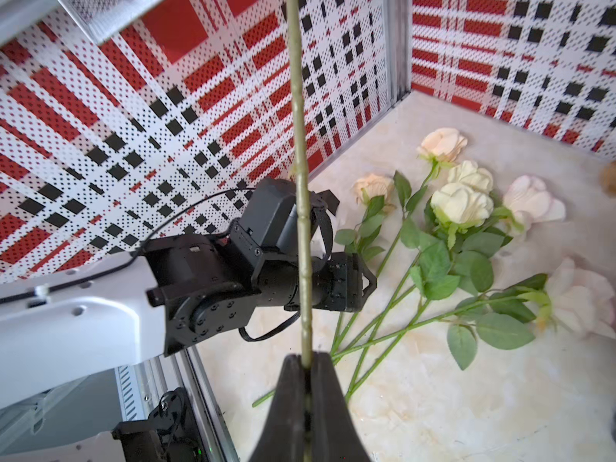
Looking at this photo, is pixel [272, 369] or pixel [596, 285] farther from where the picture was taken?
pixel [272, 369]

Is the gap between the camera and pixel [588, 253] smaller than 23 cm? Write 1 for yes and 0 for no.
0

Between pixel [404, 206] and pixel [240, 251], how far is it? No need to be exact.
35 cm

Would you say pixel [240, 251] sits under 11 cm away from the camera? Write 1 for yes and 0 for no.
0

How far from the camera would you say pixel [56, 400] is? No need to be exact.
50 cm

